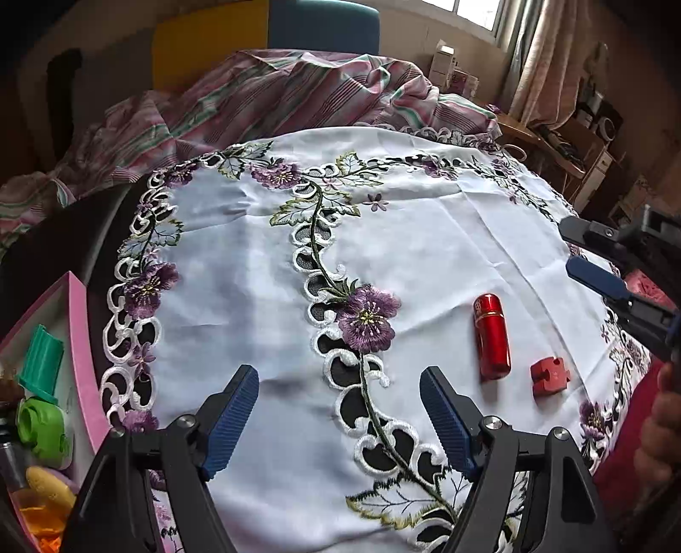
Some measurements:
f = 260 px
- Can you tell how far pixel (283,390) is from the camera, in cm? Round it. Don't use digits.
- Sixteen centimetres
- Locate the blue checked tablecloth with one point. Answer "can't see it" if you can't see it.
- can't see it
- distance from camera to the tablecloth near (426,238), in cm? Round it. Don't use digits. Answer "can't see it" if you can't see it.
- Twenty-five centimetres
